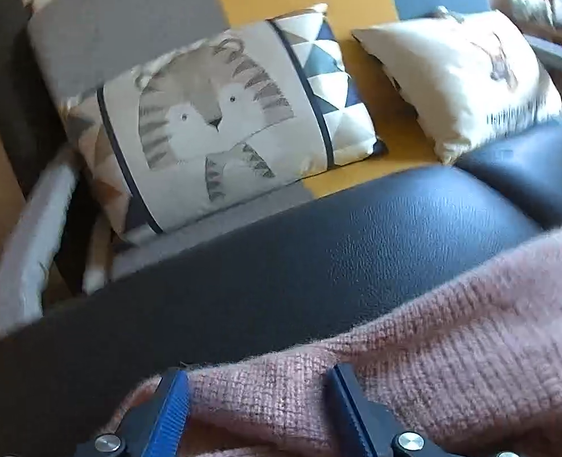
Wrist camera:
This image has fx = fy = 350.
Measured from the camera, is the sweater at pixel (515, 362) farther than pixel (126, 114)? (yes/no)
No
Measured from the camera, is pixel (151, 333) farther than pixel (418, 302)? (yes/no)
Yes
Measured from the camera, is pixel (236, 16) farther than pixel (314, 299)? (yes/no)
Yes
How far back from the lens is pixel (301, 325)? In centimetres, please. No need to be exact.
About 16 cm
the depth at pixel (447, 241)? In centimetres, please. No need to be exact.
About 18 cm
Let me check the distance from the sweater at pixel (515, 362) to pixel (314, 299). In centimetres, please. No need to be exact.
About 10 cm
